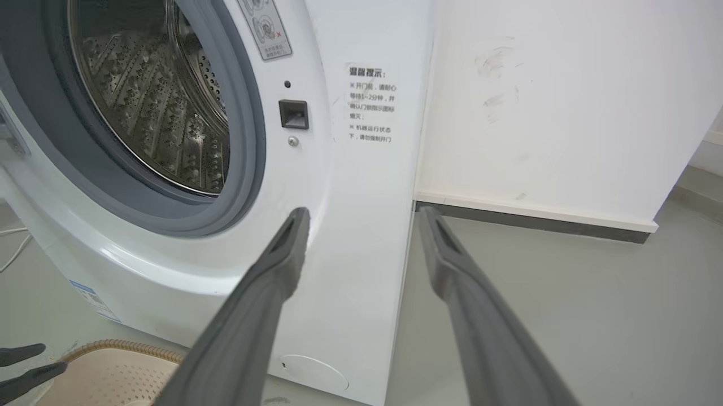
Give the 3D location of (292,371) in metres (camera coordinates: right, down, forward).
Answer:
(-0.109, 0.282, 0.448)

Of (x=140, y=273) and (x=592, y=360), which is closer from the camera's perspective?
(x=140, y=273)

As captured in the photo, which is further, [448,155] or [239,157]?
[448,155]

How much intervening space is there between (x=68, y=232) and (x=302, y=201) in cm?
39.7

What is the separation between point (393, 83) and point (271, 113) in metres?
0.108

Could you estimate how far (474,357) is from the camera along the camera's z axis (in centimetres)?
6.4

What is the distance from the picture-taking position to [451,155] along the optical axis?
820 millimetres

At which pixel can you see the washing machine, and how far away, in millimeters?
[170, 271], 396 millimeters

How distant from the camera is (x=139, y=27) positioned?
1.729 feet

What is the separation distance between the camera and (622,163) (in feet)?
2.306

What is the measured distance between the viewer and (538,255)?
0.768 meters

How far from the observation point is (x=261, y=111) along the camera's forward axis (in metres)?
0.229

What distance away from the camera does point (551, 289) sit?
2.198 ft

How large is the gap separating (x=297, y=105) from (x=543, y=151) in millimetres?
761

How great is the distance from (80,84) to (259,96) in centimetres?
35.0

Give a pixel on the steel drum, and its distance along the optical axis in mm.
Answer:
[157, 102], 591 mm

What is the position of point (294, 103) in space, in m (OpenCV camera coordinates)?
(-0.050, -0.075, 0.213)

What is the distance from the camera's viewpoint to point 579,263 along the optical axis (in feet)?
2.424

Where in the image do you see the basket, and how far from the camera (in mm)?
(113, 373), 414 mm

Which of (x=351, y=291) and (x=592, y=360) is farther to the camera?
(x=592, y=360)
